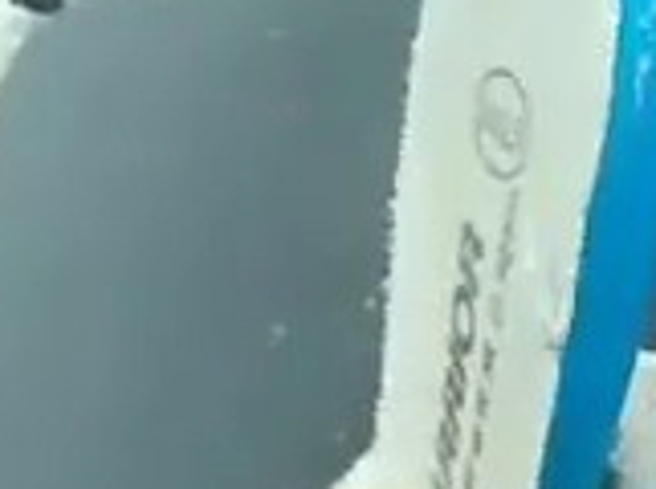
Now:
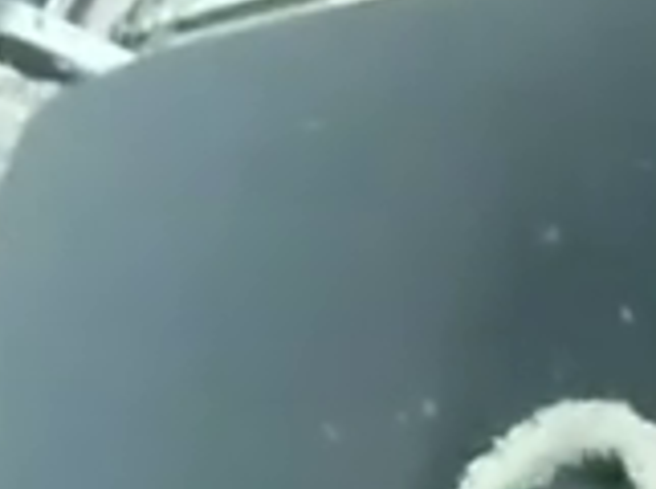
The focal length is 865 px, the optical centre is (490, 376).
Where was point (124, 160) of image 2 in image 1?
[108, 79]
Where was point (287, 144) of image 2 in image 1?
[259, 52]
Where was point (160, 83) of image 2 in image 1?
[144, 2]
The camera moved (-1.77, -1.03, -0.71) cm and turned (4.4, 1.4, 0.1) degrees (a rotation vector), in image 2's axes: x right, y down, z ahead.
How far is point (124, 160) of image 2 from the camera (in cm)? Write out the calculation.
Match in image 1: (108, 79)
Lens distortion: too large to triangulate
Estimated depth ≈ 41.2 cm
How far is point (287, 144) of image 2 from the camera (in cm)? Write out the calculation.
Match in image 1: (259, 52)
Lens distortion: too large to triangulate
Estimated depth ≈ 32.0 cm
